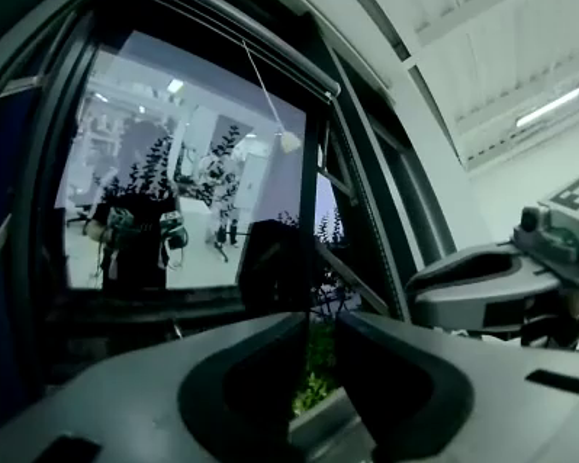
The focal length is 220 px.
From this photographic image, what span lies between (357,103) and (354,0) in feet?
3.000

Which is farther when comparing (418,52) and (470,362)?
(418,52)

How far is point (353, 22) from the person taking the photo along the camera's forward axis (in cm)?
89.6

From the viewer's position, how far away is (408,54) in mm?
1192

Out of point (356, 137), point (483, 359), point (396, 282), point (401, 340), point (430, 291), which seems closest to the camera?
point (483, 359)

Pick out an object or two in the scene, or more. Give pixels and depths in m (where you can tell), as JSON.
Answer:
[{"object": "knob", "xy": [285, 141]}, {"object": "dark housing bar", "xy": [219, 21], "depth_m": 0.343}]

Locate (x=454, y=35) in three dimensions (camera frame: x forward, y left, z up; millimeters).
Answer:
(896, -1121, 1348)

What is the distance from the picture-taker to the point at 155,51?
14.59 inches

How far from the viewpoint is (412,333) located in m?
0.073

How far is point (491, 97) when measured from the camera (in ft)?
5.316

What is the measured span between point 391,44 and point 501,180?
305.1 centimetres

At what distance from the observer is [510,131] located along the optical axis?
6.732ft

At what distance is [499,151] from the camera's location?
2.398m

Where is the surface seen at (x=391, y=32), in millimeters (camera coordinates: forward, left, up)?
(1058, -680, 1387)

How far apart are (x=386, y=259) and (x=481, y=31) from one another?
213.2 centimetres

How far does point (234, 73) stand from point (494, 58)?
2.425 meters

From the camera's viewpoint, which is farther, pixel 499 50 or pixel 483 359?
pixel 499 50

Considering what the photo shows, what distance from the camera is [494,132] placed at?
2.148 m
